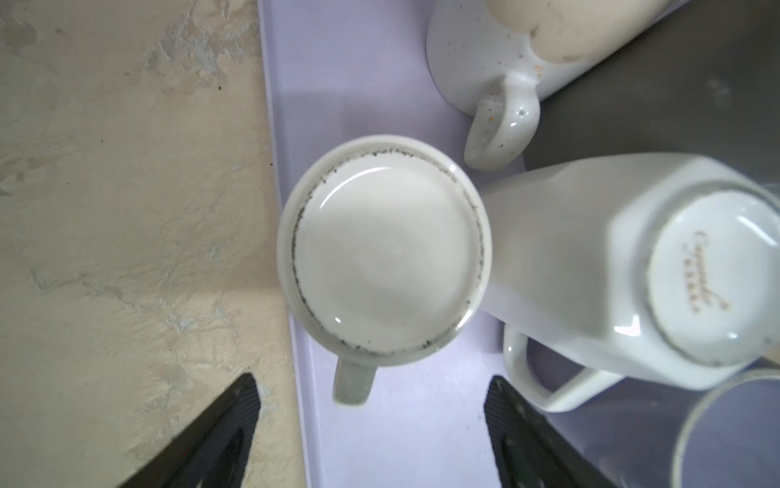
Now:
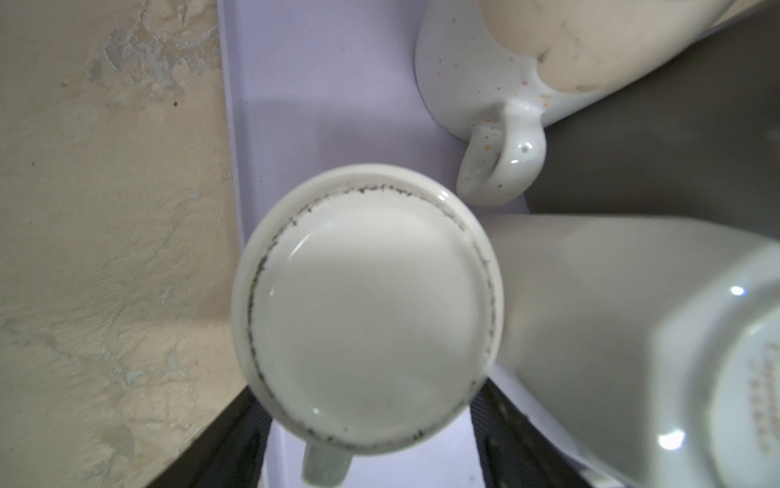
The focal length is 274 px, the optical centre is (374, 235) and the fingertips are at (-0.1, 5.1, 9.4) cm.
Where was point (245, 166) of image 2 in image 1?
[280, 140]
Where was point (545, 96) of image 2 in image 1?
[538, 67]
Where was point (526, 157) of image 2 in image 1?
[523, 119]
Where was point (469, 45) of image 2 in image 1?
[473, 26]
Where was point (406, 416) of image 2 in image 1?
[417, 329]
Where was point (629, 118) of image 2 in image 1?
[610, 85]
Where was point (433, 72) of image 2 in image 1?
[443, 54]
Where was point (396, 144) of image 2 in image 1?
[410, 120]
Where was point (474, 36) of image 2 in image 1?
[478, 18]
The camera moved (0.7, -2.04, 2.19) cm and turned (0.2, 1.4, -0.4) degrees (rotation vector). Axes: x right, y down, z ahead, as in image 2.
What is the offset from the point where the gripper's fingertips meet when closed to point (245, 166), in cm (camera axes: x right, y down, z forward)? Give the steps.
Same point in image 1: (280, 140)
Lens distortion: small
With the camera's turn undone = (280, 140) rotated by (-0.2, -1.4, 0.4) degrees = (273, 140)
Shift in x = 273 - 245 = 28 px
Pixels from centre = 273 - 374 = -101 px
Depth = (focal length × move right - pixels from centre × move ahead) / shift = (274 × 0.7 - (-101) × 2.19) / 28 = (191.8 - (-221.19)) / 28 = 412.99 / 28 = 14.7 cm
Right of the camera ≈ -7.0 cm
Down from the camera ≈ -3.5 cm
From the fingertips = (right, down, depth) - fingertips = (-7.0, -3.5, 14.7) - (-0.1, 5.1, 9.4) = (-6.9, -8.6, 5.3) cm
If I closed now, would that point be between the fingertips? no
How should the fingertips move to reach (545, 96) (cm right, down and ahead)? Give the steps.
Same point in image 1: (538, 67)
Lens distortion: small, but non-square pixels can throw off triangulation
Estimated depth ≈ 9.8 cm
Right of the camera ≈ 6.1 cm
Down from the camera ≈ -4.7 cm
From the fingertips = (right, down, depth) - fingertips = (6.1, -4.7, 9.8) - (-0.1, 5.1, 9.4) = (6.2, -9.8, 0.4) cm
If I closed now, would that point be between the fingertips? no
